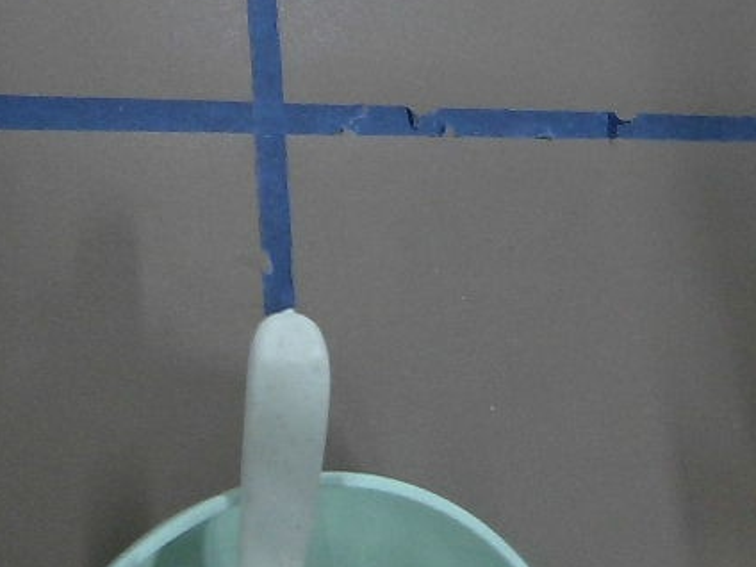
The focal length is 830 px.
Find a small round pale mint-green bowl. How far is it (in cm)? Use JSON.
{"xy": [393, 541], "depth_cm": 20.2}
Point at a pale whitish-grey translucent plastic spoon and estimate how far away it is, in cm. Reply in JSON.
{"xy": [286, 393], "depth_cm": 16.7}
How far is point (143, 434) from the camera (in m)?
0.224
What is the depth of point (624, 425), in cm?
27.0
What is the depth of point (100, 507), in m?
0.217
